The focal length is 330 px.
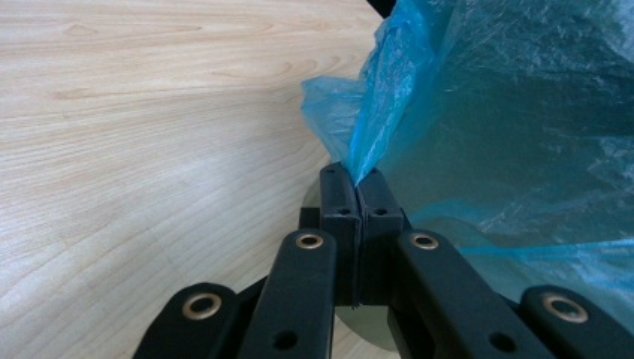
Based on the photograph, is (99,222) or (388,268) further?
(99,222)

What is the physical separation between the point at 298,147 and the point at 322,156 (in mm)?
24

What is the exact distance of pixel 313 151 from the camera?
29.3 centimetres

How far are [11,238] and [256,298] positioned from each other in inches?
6.28

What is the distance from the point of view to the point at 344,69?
0.41 meters

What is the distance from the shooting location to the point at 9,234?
0.504ft

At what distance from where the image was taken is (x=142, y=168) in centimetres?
20.5

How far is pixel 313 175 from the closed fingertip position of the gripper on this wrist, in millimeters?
164

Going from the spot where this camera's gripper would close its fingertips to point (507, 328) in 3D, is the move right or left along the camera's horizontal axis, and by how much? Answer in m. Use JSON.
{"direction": "right", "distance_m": 0.020}

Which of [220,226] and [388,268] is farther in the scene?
[220,226]

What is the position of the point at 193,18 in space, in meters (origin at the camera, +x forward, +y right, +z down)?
(0.312, -0.119, -0.156)

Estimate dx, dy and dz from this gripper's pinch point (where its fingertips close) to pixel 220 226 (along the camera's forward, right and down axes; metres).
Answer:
(0.096, -0.072, 0.023)

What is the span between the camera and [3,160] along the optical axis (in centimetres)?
16.9

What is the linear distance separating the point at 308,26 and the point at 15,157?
347 mm

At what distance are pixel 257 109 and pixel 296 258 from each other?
23.7cm

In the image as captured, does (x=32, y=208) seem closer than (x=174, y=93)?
Yes

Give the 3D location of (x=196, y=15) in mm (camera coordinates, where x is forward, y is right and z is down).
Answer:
(318, -119, -162)

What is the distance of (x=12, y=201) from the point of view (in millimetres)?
161

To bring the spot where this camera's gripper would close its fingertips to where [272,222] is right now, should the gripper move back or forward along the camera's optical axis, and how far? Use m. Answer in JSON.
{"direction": "forward", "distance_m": 0.117}

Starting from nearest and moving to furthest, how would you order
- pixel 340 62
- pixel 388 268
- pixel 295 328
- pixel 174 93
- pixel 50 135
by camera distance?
pixel 295 328
pixel 388 268
pixel 50 135
pixel 174 93
pixel 340 62

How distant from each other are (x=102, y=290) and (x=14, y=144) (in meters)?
0.10

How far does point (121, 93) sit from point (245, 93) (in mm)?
99

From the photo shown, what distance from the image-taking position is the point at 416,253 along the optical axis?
7.0 cm

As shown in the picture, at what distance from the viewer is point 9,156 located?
17.1cm

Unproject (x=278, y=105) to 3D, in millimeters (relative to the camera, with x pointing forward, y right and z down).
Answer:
(305, -36, -70)

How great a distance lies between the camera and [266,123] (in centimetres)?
28.3

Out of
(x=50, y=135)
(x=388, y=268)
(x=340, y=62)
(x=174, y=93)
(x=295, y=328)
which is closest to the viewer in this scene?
(x=295, y=328)
